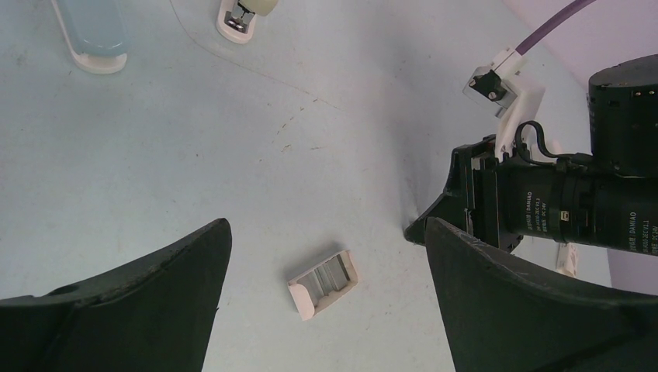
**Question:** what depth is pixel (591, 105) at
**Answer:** ~8 in

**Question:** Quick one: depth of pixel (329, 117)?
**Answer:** ~13 in

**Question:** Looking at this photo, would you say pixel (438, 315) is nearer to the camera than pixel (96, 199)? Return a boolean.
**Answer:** False

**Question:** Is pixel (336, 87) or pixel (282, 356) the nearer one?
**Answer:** Pixel (282, 356)

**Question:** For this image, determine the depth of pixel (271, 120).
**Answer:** ~11 in

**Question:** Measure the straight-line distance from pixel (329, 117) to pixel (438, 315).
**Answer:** ~9 in

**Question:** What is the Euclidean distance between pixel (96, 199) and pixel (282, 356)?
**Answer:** ~7 in

